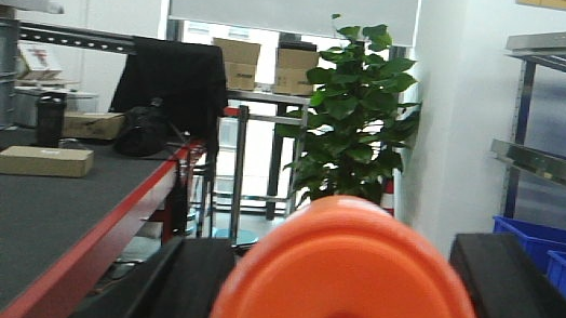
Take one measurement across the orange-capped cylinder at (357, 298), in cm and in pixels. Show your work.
Real size: about 4.1 cm
Opposite edges: (216, 298), (469, 298)
Size in the image = 469 - 216 = 253 px
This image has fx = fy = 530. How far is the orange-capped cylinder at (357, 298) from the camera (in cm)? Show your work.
Depth = focal length * real size / size in the image = 530 * 4.1 / 253 = 8.6 cm
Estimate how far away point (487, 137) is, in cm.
278.5
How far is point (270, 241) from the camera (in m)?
0.09
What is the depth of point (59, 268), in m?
0.87
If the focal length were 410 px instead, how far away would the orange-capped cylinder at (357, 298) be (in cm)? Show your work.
Depth = focal length * real size / size in the image = 410 * 4.1 / 253 = 6.6 cm
